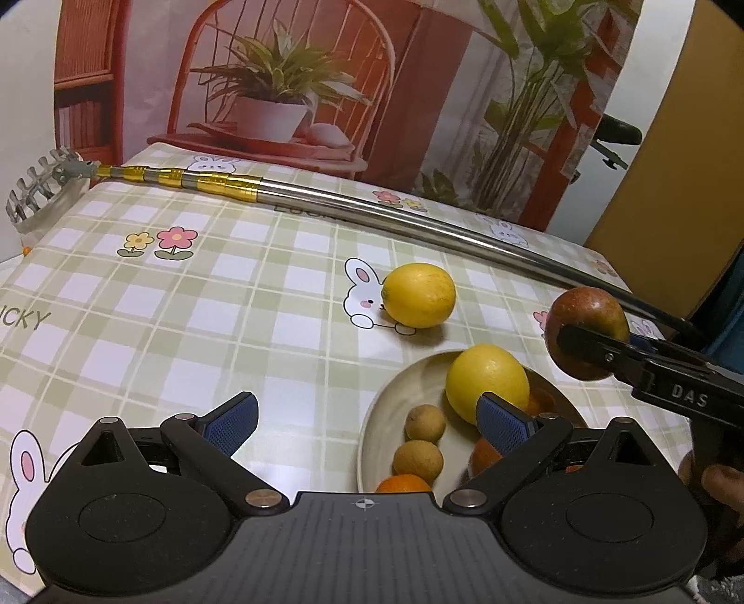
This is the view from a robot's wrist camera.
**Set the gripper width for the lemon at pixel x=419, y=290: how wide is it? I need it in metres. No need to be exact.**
0.06 m.

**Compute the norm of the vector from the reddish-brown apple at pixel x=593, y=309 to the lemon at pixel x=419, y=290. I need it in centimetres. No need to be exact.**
13 cm.

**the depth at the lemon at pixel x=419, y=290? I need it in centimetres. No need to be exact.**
27 cm.

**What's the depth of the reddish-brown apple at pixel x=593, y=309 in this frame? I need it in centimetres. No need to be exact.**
19 cm.

